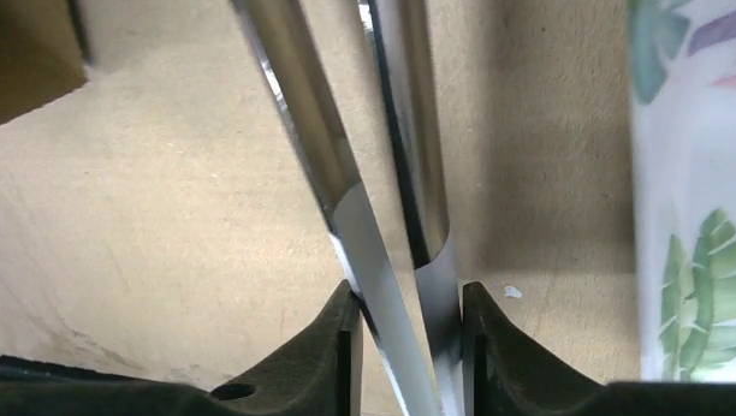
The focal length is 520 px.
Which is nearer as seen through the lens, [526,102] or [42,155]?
[526,102]

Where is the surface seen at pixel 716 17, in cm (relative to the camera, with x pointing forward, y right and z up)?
(8.4, 6.0, 3.3)

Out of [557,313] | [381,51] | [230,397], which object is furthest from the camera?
[557,313]

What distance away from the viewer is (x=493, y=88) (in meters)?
0.113

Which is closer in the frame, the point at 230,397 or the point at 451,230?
the point at 230,397

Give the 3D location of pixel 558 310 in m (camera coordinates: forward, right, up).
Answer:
(0.151, 0.058, -0.031)

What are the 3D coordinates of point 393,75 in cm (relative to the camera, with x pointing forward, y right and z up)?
(10.9, 0.6, 2.7)

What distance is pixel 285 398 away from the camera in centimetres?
6.9

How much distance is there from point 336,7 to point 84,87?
0.085 metres

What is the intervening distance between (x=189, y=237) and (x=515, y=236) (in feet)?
0.375

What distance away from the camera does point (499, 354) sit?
0.287ft

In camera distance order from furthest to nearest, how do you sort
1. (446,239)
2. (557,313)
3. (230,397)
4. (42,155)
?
(42,155)
(557,313)
(446,239)
(230,397)

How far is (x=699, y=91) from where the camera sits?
0.093m

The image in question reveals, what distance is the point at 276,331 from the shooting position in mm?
213

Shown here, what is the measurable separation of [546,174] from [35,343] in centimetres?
30.9

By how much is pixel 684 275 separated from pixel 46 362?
0.348 meters

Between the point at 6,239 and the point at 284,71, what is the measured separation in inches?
7.50

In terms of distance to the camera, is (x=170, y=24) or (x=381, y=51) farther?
(x=170, y=24)

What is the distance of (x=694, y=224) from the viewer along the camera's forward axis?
0.111 m

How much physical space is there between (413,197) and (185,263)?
11.4cm

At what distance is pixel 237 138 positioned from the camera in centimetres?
15.0

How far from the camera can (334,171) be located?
11.7 centimetres

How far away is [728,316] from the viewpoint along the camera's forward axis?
12.4 centimetres
